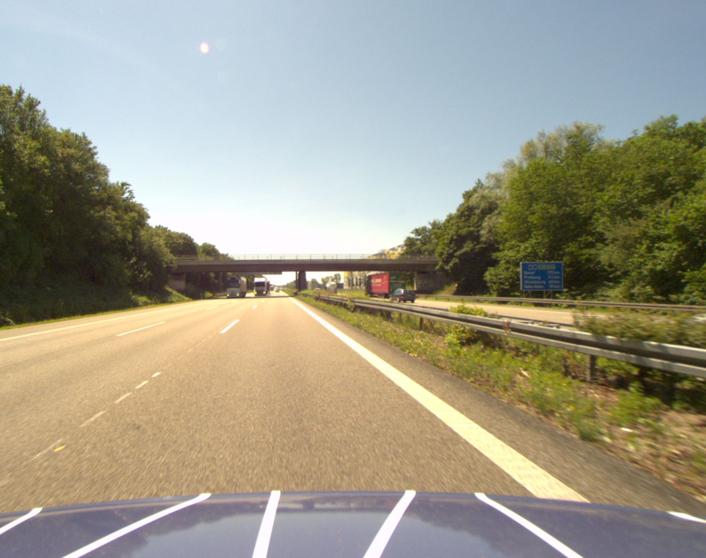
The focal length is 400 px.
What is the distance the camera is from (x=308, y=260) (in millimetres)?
71444

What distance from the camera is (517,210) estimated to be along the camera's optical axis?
2035 inches

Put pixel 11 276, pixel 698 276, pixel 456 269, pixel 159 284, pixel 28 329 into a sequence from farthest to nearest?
pixel 456 269 > pixel 159 284 > pixel 698 276 > pixel 11 276 > pixel 28 329

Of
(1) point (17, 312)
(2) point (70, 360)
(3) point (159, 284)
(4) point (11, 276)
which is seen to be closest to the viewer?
(2) point (70, 360)

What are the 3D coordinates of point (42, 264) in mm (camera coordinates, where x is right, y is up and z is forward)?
(-23397, 1123, 25993)

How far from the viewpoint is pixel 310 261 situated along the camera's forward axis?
7131 cm

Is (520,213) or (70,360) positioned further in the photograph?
(520,213)

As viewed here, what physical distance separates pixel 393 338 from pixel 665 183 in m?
36.1

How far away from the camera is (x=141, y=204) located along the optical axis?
2016 inches

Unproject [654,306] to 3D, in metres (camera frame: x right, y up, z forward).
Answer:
(17.47, -1.72, 27.94)

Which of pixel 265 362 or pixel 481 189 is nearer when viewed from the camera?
pixel 265 362

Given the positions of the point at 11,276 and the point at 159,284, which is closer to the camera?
the point at 11,276

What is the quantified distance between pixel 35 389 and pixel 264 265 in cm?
6733

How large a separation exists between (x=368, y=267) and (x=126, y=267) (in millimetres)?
45688

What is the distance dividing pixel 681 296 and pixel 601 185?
1528 cm

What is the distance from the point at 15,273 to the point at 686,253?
147 ft

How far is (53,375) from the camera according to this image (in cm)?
707

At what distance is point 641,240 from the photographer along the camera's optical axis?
3479cm

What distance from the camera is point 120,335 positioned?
13555mm

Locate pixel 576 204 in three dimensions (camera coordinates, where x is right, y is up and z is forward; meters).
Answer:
(22.45, 7.68, 47.49)

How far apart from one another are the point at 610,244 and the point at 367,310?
30311mm

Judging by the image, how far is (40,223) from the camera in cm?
2428

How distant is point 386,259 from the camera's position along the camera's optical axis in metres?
76.8
